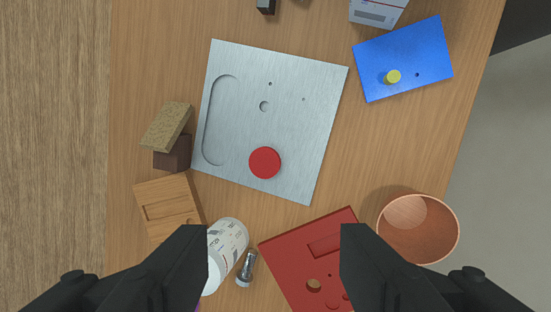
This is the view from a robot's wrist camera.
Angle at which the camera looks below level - 72 deg
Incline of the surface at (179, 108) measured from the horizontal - 44 deg
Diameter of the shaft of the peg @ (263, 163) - 5 cm
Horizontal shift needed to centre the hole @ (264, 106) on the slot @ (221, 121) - 7 cm
